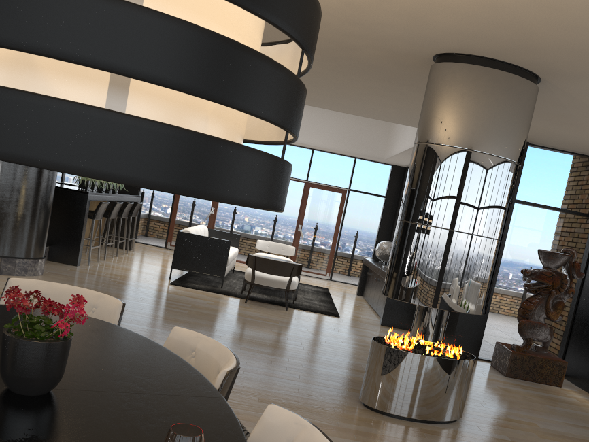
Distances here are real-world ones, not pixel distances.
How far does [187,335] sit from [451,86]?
284cm

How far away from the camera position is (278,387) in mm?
4681

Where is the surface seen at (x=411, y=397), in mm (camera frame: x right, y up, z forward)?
(883, -1334, 4451)

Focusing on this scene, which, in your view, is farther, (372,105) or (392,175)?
(392,175)

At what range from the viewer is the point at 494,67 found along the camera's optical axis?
4.42m

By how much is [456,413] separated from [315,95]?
13.1 ft

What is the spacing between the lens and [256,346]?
5.89 metres

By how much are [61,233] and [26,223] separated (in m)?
1.50

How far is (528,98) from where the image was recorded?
14.9ft

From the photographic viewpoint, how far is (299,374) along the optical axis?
5.19 meters

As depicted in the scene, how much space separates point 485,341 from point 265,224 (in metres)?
8.26

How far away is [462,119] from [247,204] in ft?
13.2

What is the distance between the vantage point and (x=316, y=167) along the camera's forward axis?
43.2ft

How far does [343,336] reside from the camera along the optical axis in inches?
284

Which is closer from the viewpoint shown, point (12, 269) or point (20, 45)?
point (20, 45)

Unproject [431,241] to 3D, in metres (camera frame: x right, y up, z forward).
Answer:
(1.01, -0.15, 4.43)

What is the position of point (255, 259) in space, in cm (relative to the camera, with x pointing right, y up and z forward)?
(-54, -53, 827)

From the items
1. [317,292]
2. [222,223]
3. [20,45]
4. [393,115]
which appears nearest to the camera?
[20,45]

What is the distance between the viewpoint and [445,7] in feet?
11.9

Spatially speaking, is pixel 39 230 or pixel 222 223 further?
pixel 222 223

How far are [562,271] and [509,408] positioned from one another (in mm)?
2304

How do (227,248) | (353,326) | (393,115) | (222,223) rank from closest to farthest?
(393,115)
(353,326)
(227,248)
(222,223)

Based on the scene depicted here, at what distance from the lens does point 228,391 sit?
226cm
